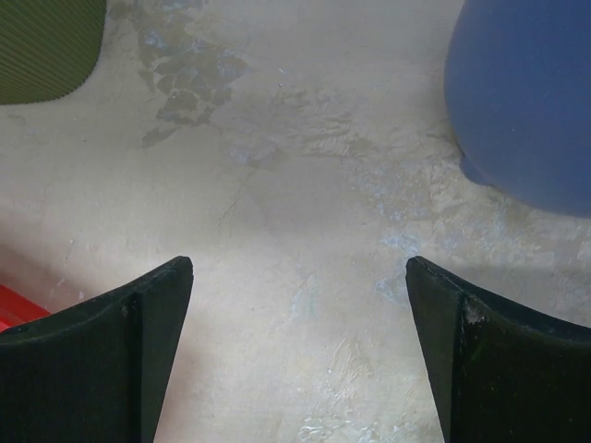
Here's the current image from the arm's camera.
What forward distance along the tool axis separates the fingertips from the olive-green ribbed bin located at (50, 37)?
20.2 cm more.
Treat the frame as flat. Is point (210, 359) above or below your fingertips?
In the frame, point (210, 359) is below the fingertips.
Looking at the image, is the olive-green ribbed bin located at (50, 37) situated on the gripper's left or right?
Left, as far as I can tell.
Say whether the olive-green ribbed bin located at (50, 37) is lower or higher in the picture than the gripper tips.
The olive-green ribbed bin located at (50, 37) is higher in the picture.
